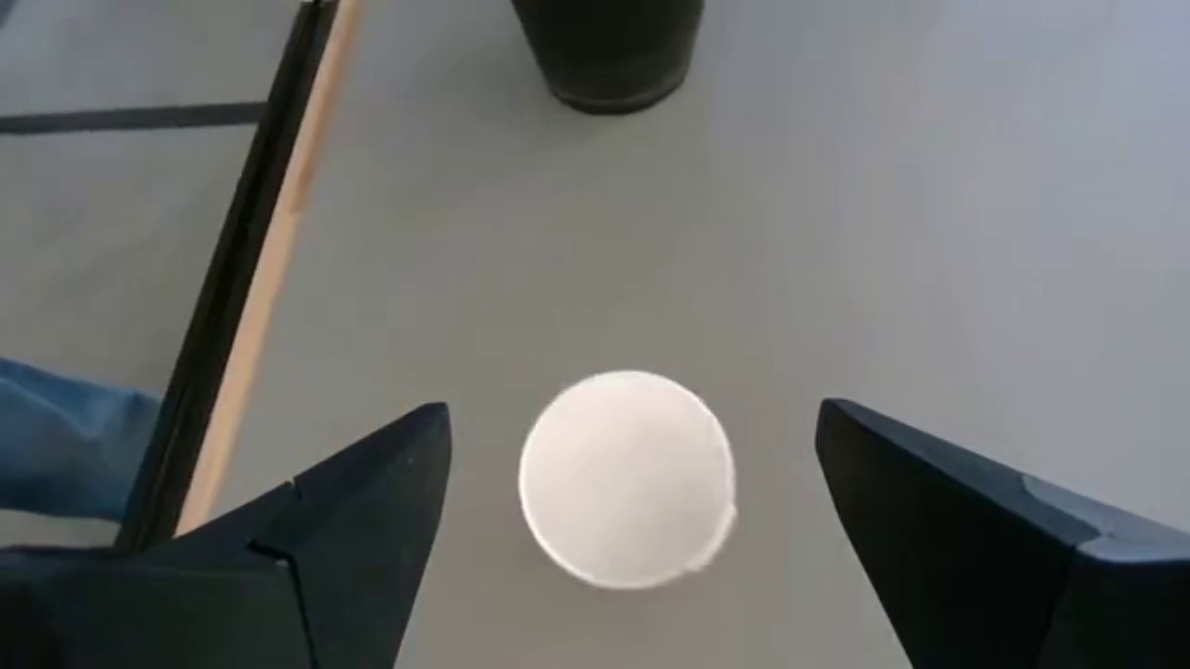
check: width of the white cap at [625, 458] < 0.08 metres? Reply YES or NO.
YES
